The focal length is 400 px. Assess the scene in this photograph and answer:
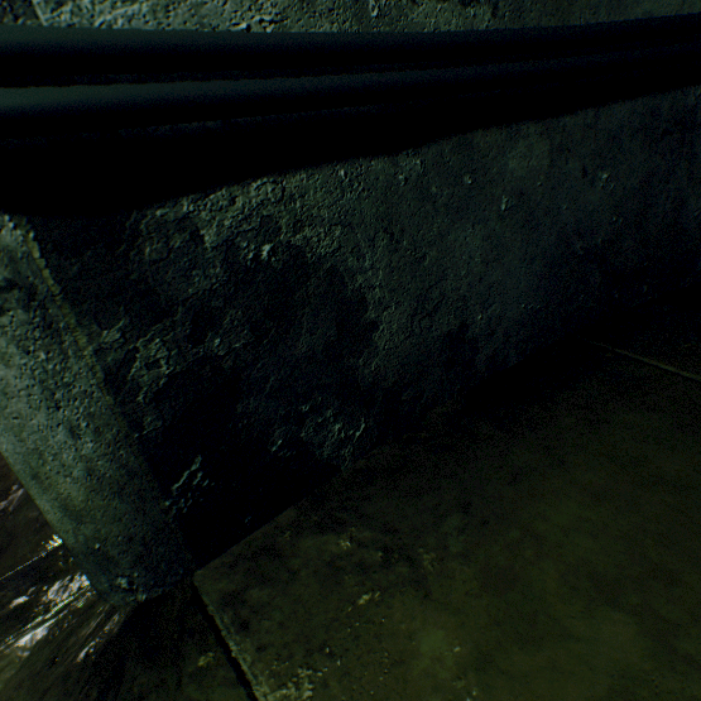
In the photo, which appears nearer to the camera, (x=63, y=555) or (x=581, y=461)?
(x=581, y=461)

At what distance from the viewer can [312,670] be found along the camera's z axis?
0.82 metres

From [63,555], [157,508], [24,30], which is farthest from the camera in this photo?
[63,555]

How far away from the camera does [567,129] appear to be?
4.86 ft

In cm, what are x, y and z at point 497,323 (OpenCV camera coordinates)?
(59, -11, 158)

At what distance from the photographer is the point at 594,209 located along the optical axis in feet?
5.43

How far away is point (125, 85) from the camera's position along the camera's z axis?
0.72 m

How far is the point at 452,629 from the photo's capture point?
82 cm

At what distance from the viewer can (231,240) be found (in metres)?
0.96

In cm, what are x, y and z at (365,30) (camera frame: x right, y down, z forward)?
(4, -83, 102)

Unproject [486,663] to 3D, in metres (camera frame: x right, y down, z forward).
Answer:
(0.25, 0.58, 0.75)

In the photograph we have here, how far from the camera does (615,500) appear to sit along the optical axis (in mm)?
990

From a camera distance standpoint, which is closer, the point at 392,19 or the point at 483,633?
the point at 483,633

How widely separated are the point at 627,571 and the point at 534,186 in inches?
50.1

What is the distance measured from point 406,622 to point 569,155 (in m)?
1.67

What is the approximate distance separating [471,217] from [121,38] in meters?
1.06

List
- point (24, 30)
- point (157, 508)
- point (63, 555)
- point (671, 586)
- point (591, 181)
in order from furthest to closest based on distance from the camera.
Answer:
point (591, 181)
point (63, 555)
point (157, 508)
point (671, 586)
point (24, 30)

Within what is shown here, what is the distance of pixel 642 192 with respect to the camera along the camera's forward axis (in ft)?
5.66

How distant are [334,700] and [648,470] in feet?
3.05

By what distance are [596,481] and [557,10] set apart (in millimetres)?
1531

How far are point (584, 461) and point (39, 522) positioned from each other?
2.77 m

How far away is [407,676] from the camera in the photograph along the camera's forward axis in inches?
30.2
